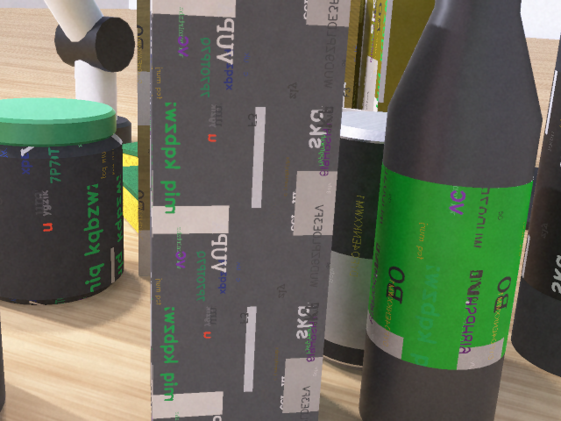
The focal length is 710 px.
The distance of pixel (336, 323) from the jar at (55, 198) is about 167 millimetres.
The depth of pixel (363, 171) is 323 millimetres.
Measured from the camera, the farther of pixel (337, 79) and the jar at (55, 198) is the jar at (55, 198).
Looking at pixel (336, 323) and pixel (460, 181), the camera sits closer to pixel (460, 181).
